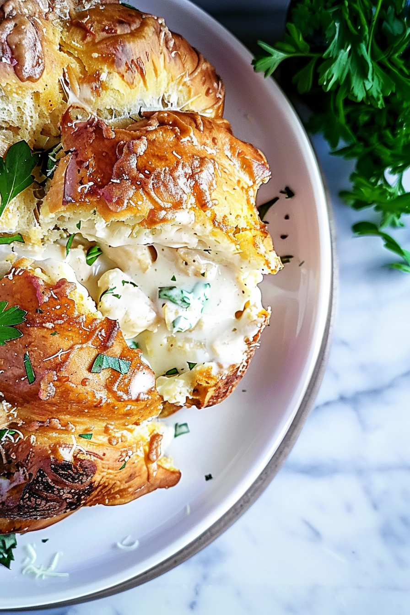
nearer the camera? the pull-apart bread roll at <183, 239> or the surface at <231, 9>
the pull-apart bread roll at <183, 239>
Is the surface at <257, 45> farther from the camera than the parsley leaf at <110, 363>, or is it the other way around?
the surface at <257, 45>
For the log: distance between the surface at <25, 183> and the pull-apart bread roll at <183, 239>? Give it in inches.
2.6 inches
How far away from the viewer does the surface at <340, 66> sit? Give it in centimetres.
36.1 centimetres
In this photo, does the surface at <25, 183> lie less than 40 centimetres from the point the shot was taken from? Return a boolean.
true
